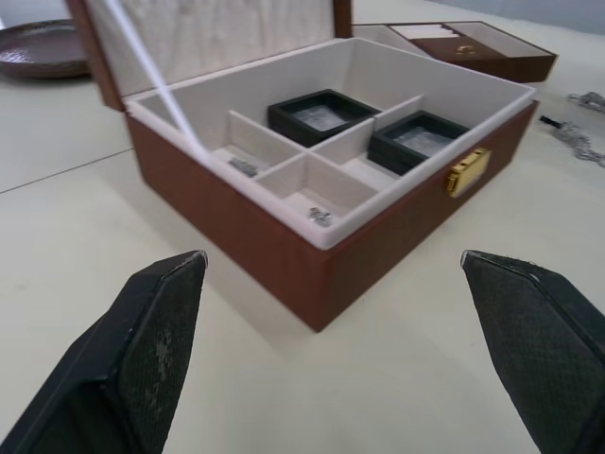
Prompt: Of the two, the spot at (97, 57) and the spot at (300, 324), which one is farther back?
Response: the spot at (97, 57)

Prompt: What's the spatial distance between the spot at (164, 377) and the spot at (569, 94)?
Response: 49.8 centimeters

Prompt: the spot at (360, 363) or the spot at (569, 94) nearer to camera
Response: the spot at (360, 363)

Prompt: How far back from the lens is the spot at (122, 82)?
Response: 22.6 centimeters

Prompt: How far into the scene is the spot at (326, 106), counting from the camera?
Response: 32.9 centimeters

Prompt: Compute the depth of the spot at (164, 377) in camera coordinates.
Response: 7.1 centimeters

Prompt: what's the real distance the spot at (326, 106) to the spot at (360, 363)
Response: 23.4 centimeters

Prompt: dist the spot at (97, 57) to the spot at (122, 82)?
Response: 1.8 centimeters

